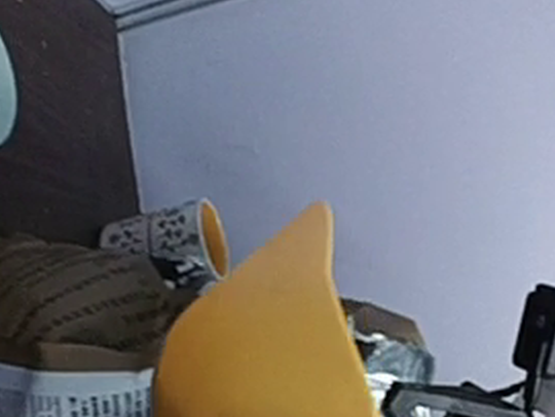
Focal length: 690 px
(1) In the actual world, pixel (116, 11) is how far from pixel (323, 261) (centimetres)?
Solution: About 91 centimeters
(2) distance camera pixel (492, 200)
Report lengths in centimetres.
Solution: About 85 centimeters
(3) What's the z-distance of pixel (323, 261) from the camera (centimetres)?
Solution: About 14 centimeters
(4) Is pixel (202, 315) less than 20 centimeters away from where the picture was taken? True or false?
Solution: True
(5) I'd like the distance from the camera to pixel (537, 148). Report lengths in centimetres.
Solution: About 85 centimeters
(6) Looking at this photo, would you say pixel (510, 331) is nearer to the camera than pixel (116, 11)? True or false?
Solution: True
